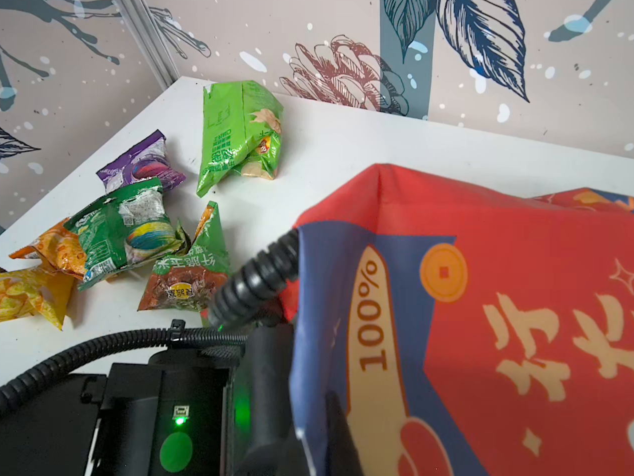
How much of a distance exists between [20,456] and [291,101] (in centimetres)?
61.7

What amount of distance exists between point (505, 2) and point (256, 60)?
45.1 centimetres

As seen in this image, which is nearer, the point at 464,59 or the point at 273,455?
the point at 273,455

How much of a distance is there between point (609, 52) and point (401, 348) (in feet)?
1.584

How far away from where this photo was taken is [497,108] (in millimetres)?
502

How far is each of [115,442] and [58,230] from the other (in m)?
0.420

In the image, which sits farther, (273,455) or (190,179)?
(190,179)

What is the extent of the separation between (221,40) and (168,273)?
49.4 centimetres

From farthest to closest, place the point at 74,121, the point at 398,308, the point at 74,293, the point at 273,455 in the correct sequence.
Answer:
1. the point at 74,121
2. the point at 74,293
3. the point at 398,308
4. the point at 273,455

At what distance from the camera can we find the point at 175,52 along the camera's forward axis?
0.765 m

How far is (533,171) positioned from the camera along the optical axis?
0.458 meters

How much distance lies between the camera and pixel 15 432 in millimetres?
146

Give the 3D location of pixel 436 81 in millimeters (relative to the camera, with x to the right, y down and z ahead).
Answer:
(190, -233, 519)

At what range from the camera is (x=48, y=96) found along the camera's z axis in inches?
25.23

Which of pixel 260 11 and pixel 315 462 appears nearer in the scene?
pixel 315 462

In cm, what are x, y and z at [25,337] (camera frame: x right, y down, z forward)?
(-38.9, 12.2, 45.9)

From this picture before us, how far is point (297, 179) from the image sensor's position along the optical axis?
0.533m

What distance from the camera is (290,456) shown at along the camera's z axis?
0.073m

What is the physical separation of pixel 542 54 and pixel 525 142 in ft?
0.374

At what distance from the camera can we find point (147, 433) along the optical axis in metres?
0.161

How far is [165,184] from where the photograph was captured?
0.533 m

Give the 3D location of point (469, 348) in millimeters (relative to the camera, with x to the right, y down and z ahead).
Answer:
(61, 41, 136)

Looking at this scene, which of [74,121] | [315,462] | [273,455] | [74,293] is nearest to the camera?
[315,462]
